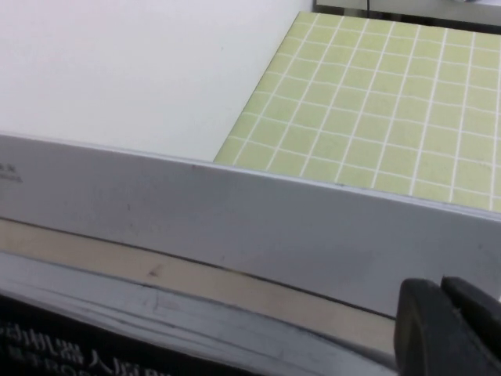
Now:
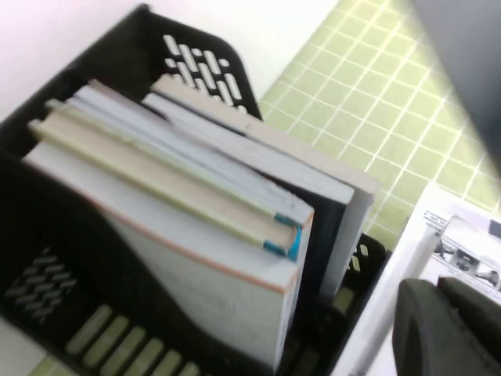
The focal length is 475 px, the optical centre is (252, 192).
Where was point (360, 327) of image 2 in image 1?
out of view
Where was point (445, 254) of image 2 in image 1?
out of view
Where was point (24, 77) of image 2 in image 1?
out of view
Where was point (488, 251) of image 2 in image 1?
out of view
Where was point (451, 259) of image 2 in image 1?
out of view
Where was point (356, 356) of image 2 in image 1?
out of view
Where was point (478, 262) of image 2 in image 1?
out of view
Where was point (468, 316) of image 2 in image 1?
on the gripper
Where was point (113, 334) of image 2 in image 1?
out of view
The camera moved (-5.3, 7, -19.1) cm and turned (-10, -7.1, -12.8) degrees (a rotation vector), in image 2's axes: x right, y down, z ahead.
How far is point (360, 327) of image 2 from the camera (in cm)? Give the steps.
Same point in image 1: out of view, so can't triangulate
Depth ≈ 44.6 cm
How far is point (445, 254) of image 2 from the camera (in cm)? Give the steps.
Same point in image 1: out of view, so can't triangulate
Depth ≈ 50.3 cm
